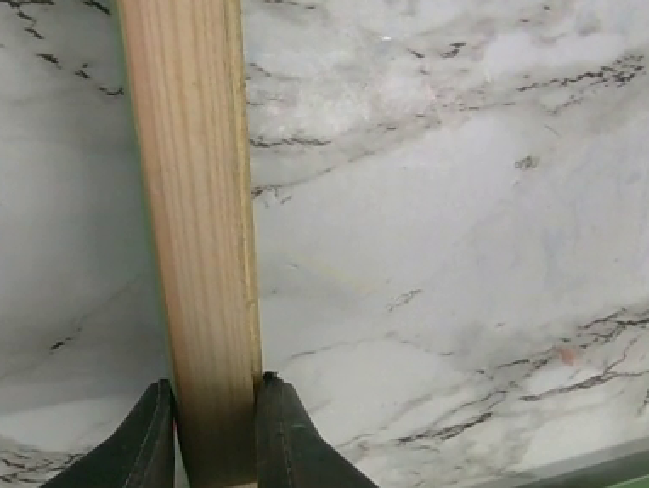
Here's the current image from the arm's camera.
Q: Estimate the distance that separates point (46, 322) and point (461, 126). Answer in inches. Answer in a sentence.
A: Point (461, 126) lies at a distance from point (46, 322) of about 3.9 inches.
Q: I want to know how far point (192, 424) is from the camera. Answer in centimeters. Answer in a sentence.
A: The depth of point (192, 424) is 12.8 centimeters.
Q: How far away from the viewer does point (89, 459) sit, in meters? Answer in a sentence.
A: From where the picture was taken, point (89, 459) is about 0.091 meters away.
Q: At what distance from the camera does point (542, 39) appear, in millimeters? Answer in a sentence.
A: The camera is separated from point (542, 39) by 150 millimeters.
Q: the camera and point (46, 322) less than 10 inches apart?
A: Yes
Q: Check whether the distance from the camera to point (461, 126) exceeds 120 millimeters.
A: Yes
